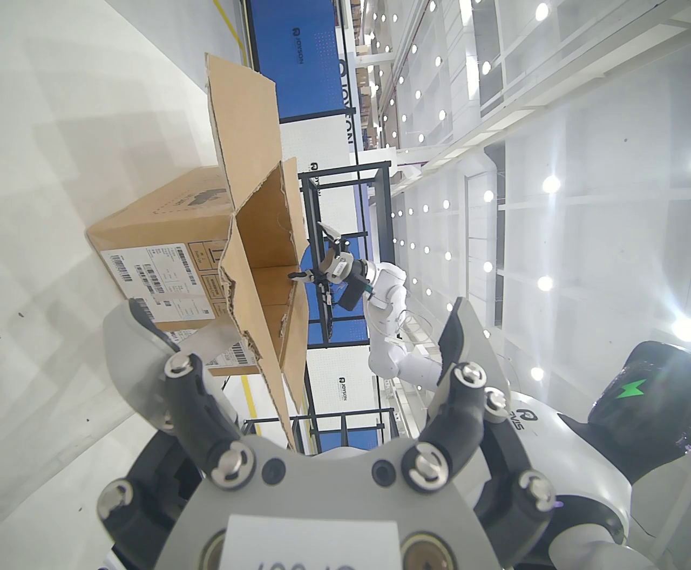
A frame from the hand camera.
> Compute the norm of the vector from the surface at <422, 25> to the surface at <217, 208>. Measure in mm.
7235 millimetres
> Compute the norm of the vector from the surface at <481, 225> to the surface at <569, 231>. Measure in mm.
1554 millimetres
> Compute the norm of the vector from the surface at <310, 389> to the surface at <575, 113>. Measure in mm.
5502 millimetres
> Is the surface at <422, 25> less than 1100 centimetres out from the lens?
yes
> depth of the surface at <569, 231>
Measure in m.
3.687 metres
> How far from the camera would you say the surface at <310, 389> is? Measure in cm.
361.2 centimetres
